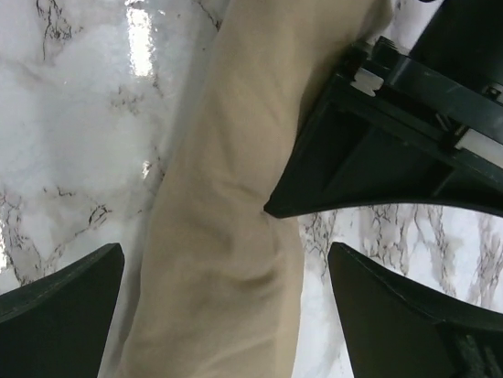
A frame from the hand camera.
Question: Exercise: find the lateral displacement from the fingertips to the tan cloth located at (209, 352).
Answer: 0.008 m to the left

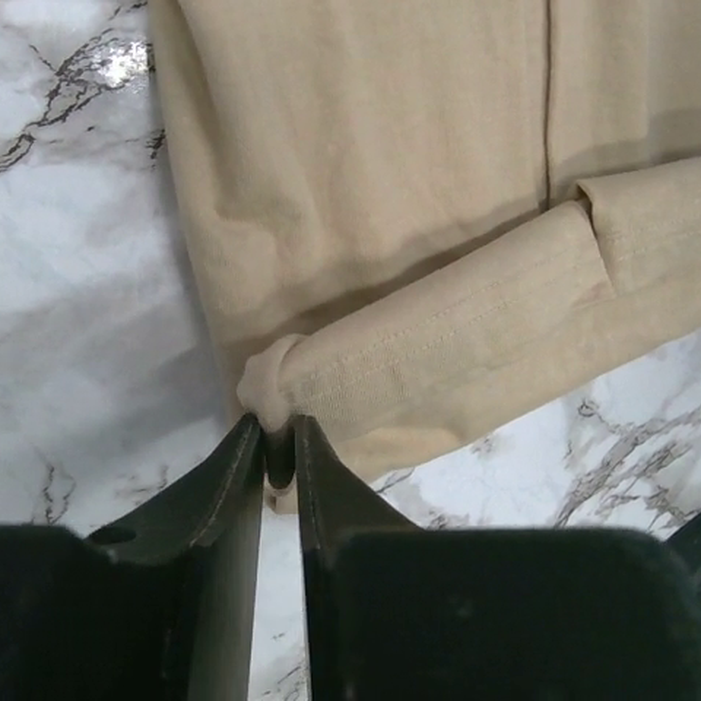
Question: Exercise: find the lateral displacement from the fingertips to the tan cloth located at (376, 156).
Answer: 0.028 m to the right

